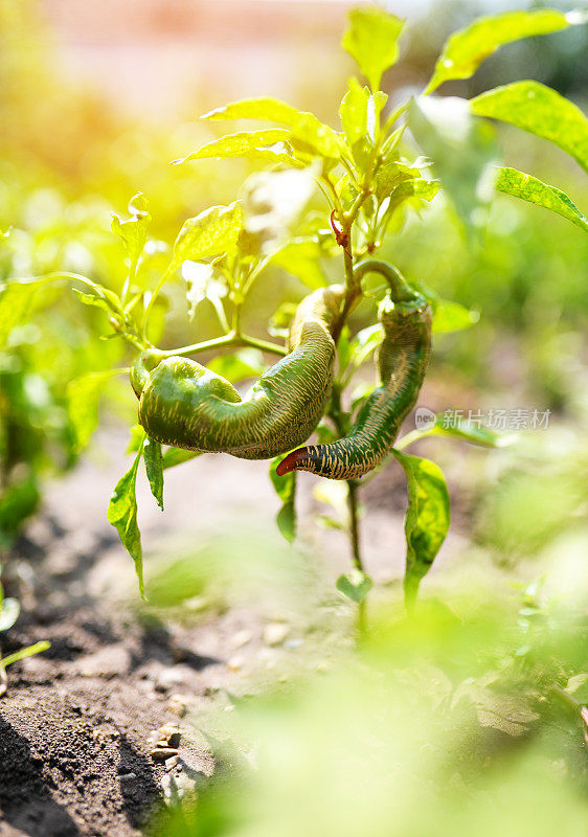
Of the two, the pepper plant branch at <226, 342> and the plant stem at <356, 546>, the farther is the plant stem.
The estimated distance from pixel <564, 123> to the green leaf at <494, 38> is 50 millimetres.
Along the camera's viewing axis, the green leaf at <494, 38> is 414 millimetres out.
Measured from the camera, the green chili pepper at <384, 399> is 483 millimetres away.
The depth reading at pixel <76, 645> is 674 millimetres.
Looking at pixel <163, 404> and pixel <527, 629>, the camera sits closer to pixel <163, 404>.
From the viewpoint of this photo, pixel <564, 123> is 421 millimetres away.
